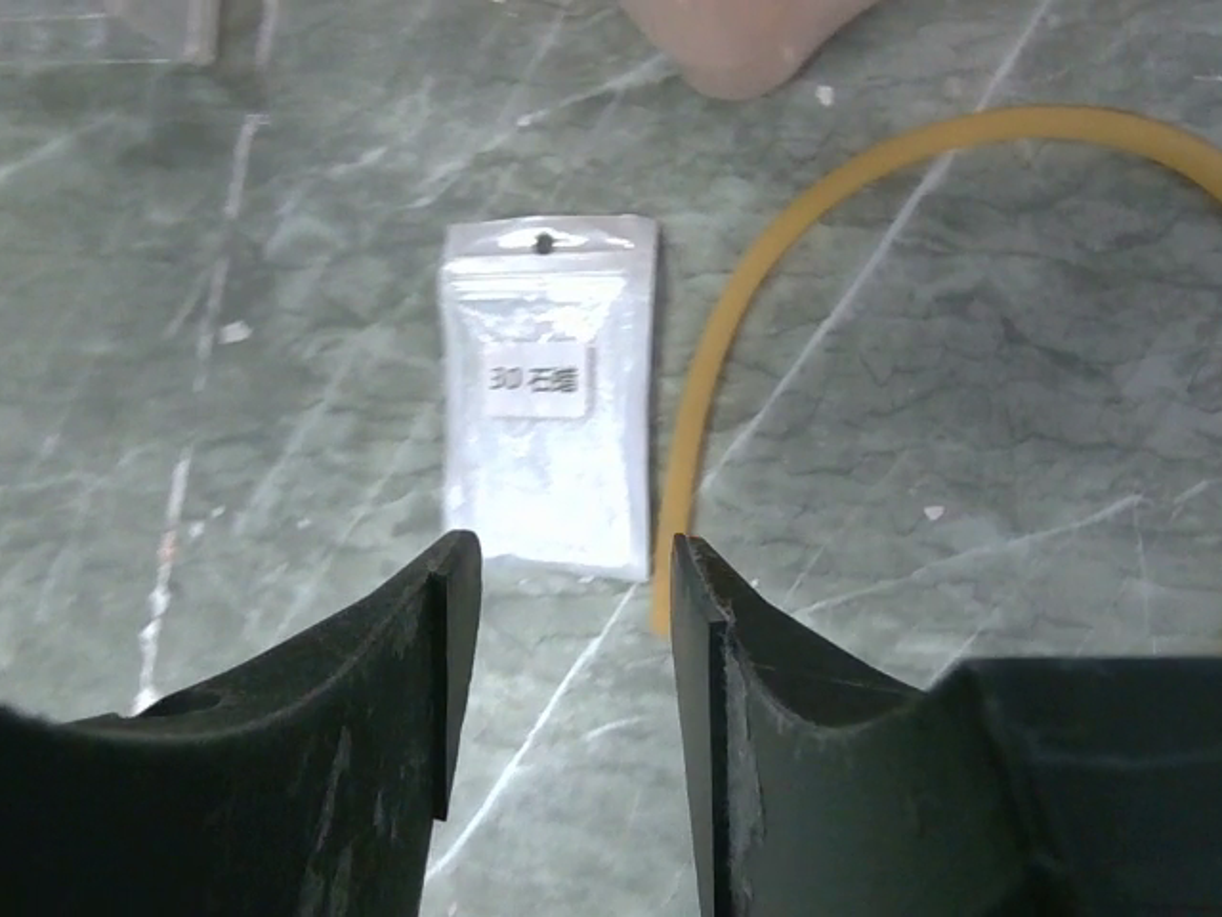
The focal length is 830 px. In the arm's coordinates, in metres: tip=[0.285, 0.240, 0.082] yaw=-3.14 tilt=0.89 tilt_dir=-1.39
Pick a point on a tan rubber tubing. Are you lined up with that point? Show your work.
Tan rubber tubing: at (1123, 132)
Spot straight below the gripper: (643, 527)
Offset right in the image ≈ 0.114 m
Offset up in the image ≈ 0.095 m
Image right, in the arm's axes = (cos(yaw), sin(yaw)) = (cos(-3.14), sin(-3.14)) = (-1.000, -0.002)
Image up, in the arm's axes = (-sin(yaw), cos(yaw)) = (0.002, -1.000)
Move = offset right · image right + offset up · image up = 0.114 · (-1.000, -0.002) + 0.095 · (0.002, -1.000) = (-0.114, -0.095) m
Target = tip + move = (0.285, 0.240) + (-0.114, -0.095) = (0.171, 0.145) m
Distance to move = √((-0.114)² + (-0.095)²) = 0.148 m
Lined up (within 0.02 m)? 0.148 ≥ 0.02, so no
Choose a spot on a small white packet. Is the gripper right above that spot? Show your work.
Small white packet: at (543, 276)
Spot straight below the gripper: (643, 527)
Offset right in the image ≈ -0.027 m
Offset up in the image ≈ 0.067 m
Image right, in the arm's axes = (cos(yaw), sin(yaw)) = (cos(-3.14), sin(-3.14)) = (-1.000, -0.002)
Image up, in the arm's axes = (-sin(yaw), cos(yaw)) = (0.002, -1.000)
Move = offset right · image right + offset up · image up = -0.027 · (-1.000, -0.002) + 0.067 · (0.002, -1.000) = (0.027, -0.067) m
Target = tip + move = (0.285, 0.240) + (0.027, -0.067) = (0.312, 0.173) m
Distance to move = √(0.027² + (-0.067)²) = 0.072 m
Lined up (within 0.02 m)? 0.072 ≥ 0.02, so no
